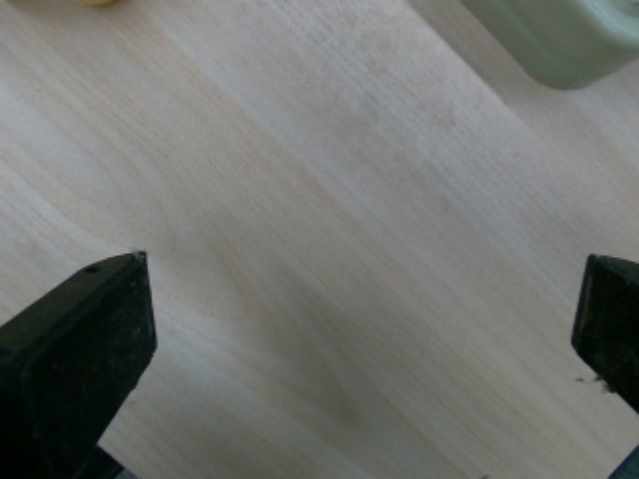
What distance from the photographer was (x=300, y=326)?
0.466 feet

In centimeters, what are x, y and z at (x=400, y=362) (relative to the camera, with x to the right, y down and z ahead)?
(2.7, 4.1, 14.6)

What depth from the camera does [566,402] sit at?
0.499ft

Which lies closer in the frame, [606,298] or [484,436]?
[606,298]

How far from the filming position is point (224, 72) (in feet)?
0.438

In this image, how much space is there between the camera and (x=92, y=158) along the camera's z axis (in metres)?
0.132

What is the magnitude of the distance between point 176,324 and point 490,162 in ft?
0.377

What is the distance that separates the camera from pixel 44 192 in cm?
13.2

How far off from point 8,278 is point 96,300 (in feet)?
0.280

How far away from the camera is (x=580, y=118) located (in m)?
0.145

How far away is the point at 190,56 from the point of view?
0.132 metres

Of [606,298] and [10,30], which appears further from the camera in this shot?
[10,30]

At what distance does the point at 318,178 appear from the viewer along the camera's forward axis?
13.9 cm

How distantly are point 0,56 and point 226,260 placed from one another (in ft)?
0.292

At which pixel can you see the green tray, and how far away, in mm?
(592, 30), 112 mm

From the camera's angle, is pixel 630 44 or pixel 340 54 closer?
pixel 630 44

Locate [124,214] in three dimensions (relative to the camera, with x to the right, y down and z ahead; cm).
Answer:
(-6.0, -0.8, 13.5)

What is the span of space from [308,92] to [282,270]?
57mm
